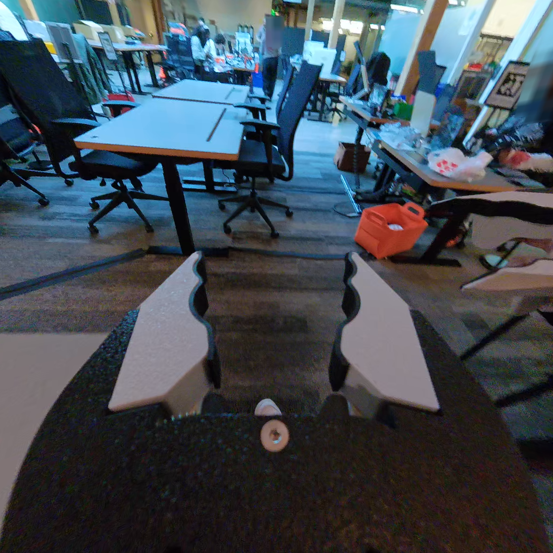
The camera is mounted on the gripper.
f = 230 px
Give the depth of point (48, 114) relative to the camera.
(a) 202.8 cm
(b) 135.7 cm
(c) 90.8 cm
(b) 135.7 cm
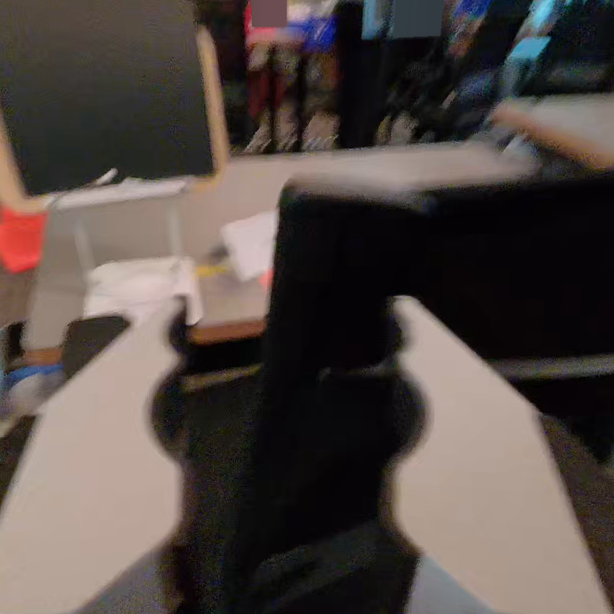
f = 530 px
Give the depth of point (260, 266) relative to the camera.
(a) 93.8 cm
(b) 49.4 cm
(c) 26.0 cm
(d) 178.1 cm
(a) 93.8 cm
